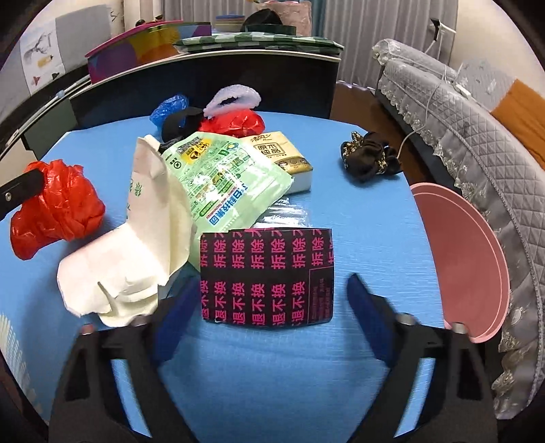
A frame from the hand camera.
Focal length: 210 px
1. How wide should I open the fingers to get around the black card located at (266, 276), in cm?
7.7 cm.
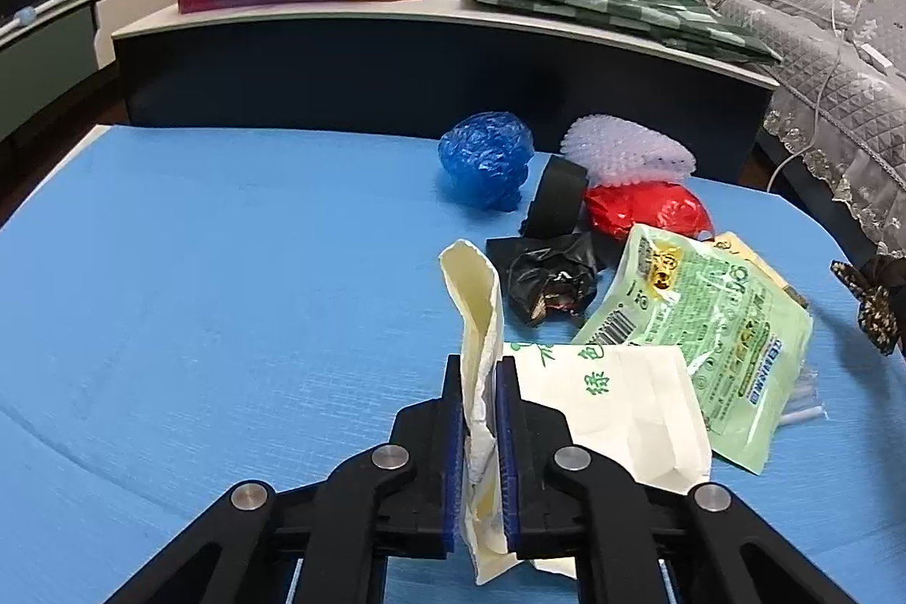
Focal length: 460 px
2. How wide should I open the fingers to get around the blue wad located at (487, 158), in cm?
5.9 cm.
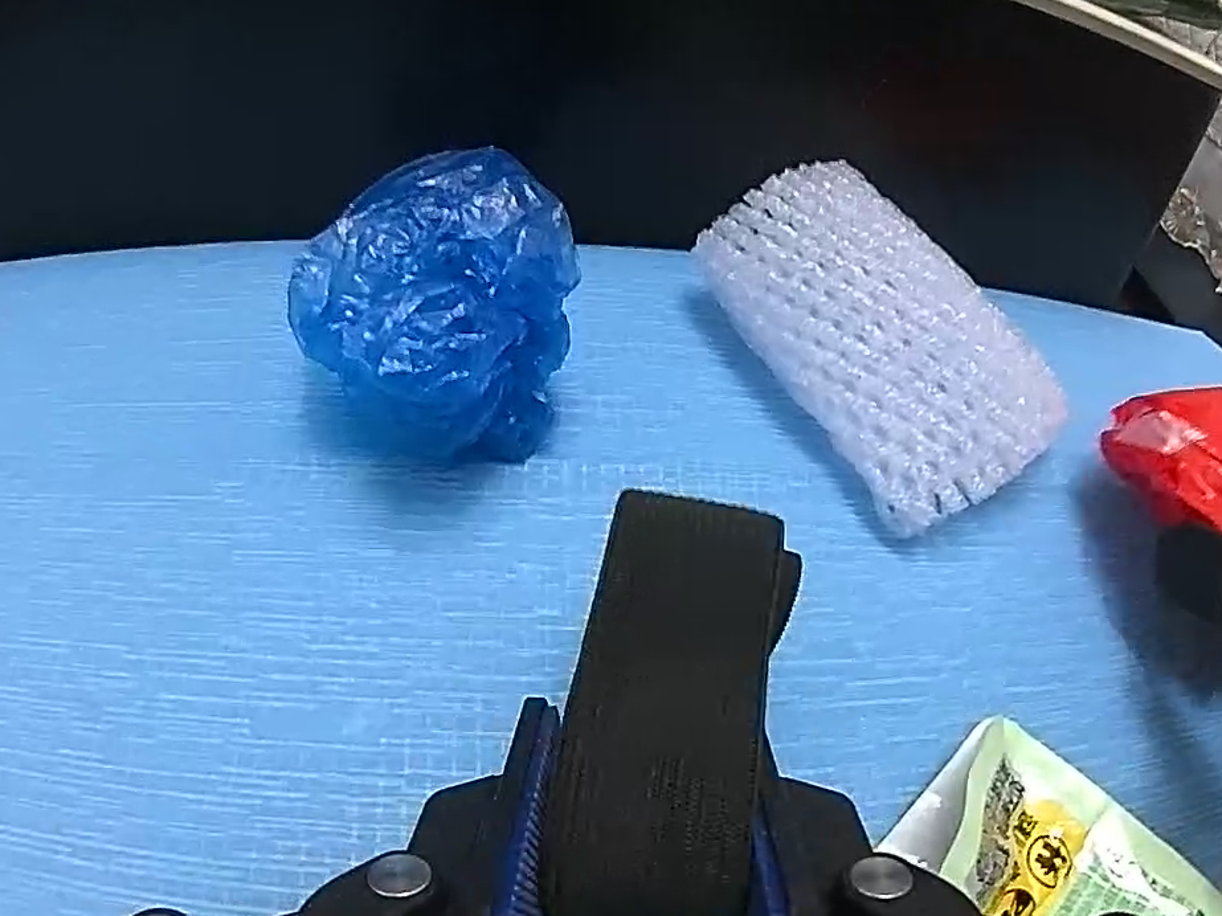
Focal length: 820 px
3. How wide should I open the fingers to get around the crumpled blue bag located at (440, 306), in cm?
5.6 cm.
